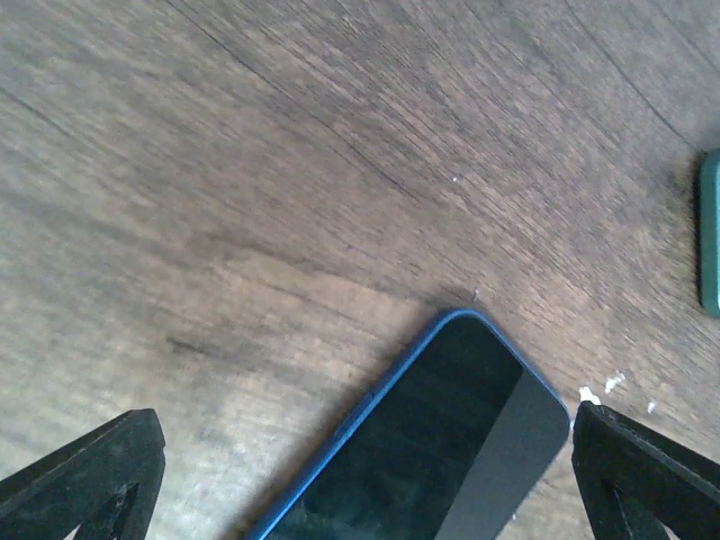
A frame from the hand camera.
Between the surface at column 599, row 424 and the surface at column 235, row 493, the nearer to the camera turns out to be the surface at column 599, row 424.
Along the camera's viewing axis, the blue-edged phone at column 450, row 451 is 0.144 metres out.
The vector from the blue-edged phone at column 450, row 451 to the surface at column 389, row 111 has a length of 0.111 metres.
From the viewpoint of this photo, the surface at column 97, row 410 is 0.119 metres away.
Measured from the camera, the surface at column 573, row 78 is 0.157 metres away.
The camera depth at the surface at column 504, row 487 is 0.152 metres.
The estimated distance from the surface at column 235, row 493 to the surface at column 507, row 91 is 0.157 metres.
The camera is separated from the surface at column 389, row 111 by 0.138 metres.
